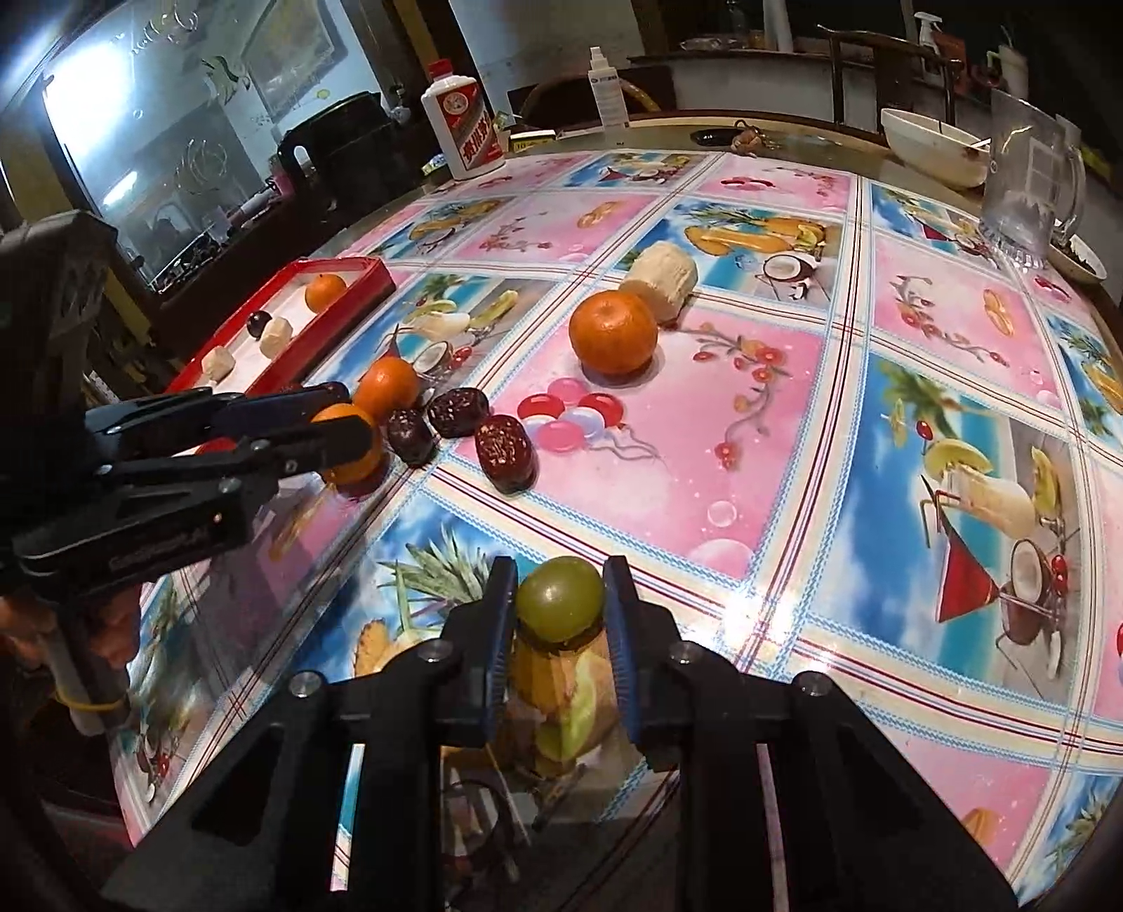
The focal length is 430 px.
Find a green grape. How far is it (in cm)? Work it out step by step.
Position in the image: (559, 600)
Endpoints: (529, 627), (596, 569)
Span in the image = sqrt((596 - 529)^2 + (627 - 569)^2) = 89 px
Physical span ≈ 2.5 cm
Distance = focal length * physical span / span in the image = 430 * 2.5 / 89 = 12.1 cm
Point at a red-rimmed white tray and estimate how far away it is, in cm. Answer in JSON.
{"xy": [317, 334], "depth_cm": 25.6}
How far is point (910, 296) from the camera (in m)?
0.167
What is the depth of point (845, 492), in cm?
12.3
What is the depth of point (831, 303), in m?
0.177
